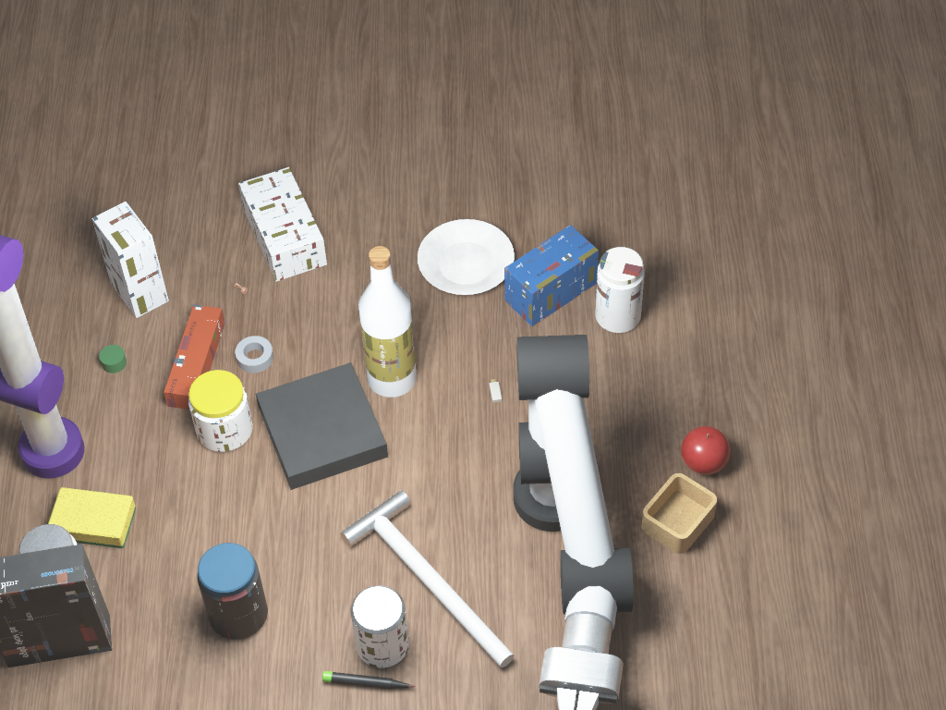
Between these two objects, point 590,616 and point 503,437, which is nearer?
point 590,616

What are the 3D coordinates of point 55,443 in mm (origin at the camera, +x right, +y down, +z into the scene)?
(-616, 130, 2752)

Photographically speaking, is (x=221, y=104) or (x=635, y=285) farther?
(x=221, y=104)

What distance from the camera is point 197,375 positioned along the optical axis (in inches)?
111.84

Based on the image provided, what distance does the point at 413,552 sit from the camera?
2.67m

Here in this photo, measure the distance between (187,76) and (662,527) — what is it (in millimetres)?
1227

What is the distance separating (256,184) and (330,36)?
421mm

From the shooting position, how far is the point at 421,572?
8.696ft

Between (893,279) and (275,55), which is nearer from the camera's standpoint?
(893,279)

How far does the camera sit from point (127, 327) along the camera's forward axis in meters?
2.95

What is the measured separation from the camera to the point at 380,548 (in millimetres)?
2702

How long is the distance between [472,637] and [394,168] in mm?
887

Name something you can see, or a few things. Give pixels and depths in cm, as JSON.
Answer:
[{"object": "jar", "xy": [232, 591], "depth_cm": 251.2}, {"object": "bottle", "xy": [387, 330], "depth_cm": 271.9}]

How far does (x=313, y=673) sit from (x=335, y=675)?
3.7 centimetres

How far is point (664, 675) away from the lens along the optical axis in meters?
2.57

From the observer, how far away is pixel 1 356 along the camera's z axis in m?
2.57

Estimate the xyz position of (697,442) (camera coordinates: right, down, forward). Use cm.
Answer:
(32.7, 12.7, 272.0)

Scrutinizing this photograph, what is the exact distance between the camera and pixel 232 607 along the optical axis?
2.54m
